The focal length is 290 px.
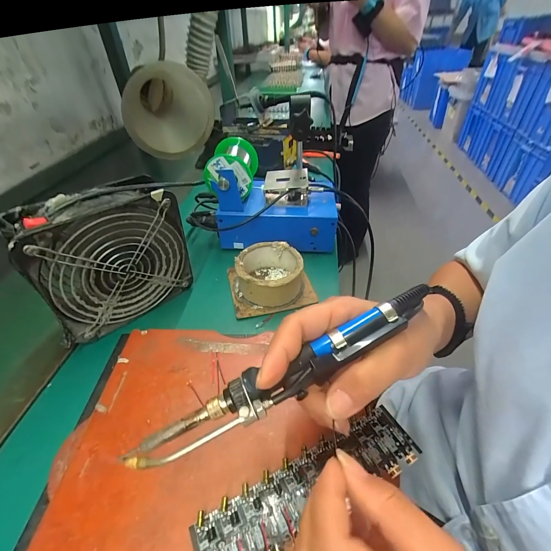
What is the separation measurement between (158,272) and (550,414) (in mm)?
364

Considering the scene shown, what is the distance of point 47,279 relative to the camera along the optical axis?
0.858 feet

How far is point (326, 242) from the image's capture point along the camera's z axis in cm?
43.9

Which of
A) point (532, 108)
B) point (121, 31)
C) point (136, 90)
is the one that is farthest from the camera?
point (532, 108)

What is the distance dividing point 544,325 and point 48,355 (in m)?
0.455

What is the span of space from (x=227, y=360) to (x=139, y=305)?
14.8 cm

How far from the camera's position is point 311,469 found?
0.207 m

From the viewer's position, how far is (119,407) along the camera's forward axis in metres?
0.243

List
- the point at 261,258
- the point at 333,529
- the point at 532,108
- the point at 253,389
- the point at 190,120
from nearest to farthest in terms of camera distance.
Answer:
the point at 333,529
the point at 253,389
the point at 261,258
the point at 190,120
the point at 532,108

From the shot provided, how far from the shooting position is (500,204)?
1808 mm

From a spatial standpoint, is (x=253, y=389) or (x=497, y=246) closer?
(x=253, y=389)

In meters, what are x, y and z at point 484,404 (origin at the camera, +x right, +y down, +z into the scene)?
(0.157, 0.097, 0.214)

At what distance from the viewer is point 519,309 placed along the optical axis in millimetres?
203

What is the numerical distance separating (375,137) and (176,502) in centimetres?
118.9

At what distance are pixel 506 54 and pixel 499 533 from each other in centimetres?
271.1

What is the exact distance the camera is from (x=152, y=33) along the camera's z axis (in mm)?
1050

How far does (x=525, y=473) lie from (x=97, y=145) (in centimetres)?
112.4

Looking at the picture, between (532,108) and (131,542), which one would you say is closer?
(131,542)

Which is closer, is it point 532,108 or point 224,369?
point 224,369

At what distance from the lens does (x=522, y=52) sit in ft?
5.709

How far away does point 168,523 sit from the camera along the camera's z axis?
0.189 metres

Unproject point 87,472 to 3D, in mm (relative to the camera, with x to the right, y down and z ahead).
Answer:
(-138, 145, 209)

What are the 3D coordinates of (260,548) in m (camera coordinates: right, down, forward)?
(-0.009, 0.169, 0.176)
